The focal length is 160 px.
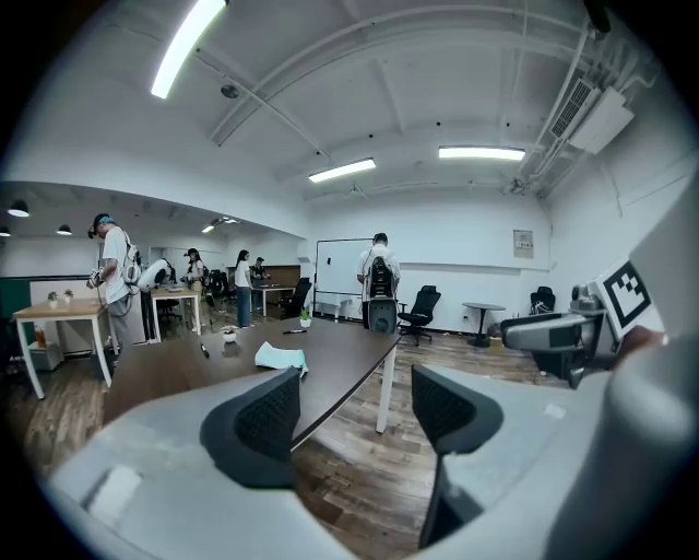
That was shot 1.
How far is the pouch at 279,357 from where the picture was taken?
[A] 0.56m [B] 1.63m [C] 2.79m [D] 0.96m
A
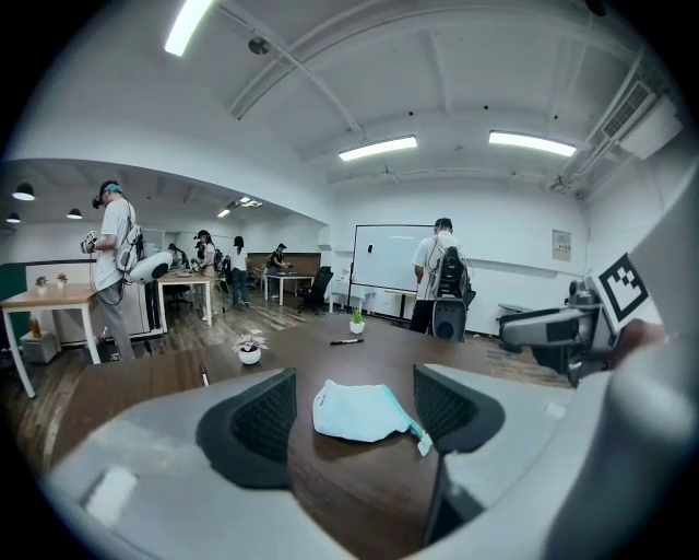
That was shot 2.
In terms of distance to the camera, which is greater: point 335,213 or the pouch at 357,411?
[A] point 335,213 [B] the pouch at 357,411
A
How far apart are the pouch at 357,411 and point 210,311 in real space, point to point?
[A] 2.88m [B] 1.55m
A
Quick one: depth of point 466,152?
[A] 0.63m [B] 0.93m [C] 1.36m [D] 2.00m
D
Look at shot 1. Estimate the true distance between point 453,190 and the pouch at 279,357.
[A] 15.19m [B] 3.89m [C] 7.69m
B
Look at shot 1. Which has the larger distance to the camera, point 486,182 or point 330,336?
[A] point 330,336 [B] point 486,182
B
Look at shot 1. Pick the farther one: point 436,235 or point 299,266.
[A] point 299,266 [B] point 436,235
A
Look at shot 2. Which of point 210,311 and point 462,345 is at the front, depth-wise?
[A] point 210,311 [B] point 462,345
B
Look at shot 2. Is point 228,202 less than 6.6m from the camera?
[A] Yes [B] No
A
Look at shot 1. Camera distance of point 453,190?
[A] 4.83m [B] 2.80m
B
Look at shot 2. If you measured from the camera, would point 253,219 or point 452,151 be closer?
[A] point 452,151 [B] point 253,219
A
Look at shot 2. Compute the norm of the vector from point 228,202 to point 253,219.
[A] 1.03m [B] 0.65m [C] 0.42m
A
